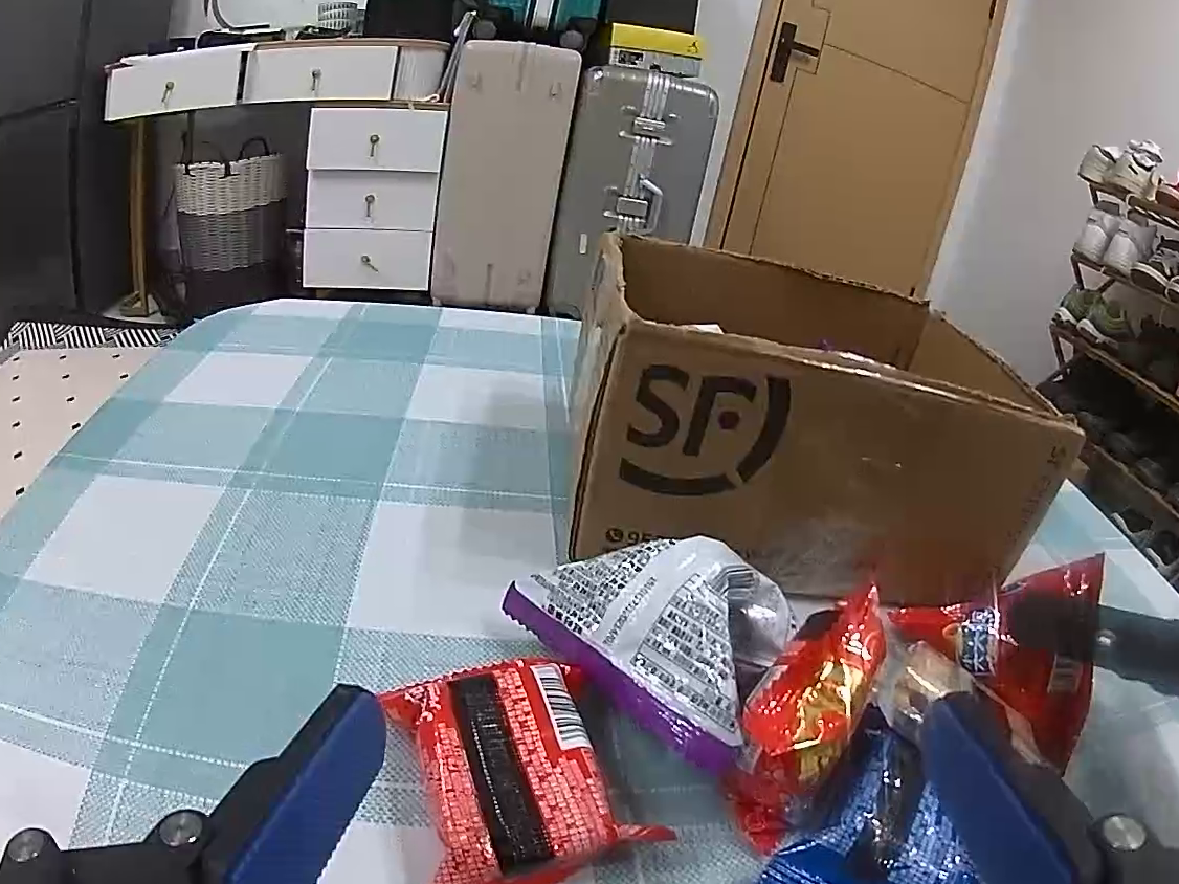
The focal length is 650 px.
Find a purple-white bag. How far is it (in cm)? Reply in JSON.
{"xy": [662, 639], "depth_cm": 18.1}
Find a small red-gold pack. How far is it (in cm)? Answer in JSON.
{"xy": [814, 697], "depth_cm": 15.0}
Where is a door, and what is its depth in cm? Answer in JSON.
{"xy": [871, 58], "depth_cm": 182.8}
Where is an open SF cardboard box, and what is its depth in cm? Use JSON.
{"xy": [819, 456], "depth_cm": 23.1}
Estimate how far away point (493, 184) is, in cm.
144.7
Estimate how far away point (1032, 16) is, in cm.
165.5
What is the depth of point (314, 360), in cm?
36.8
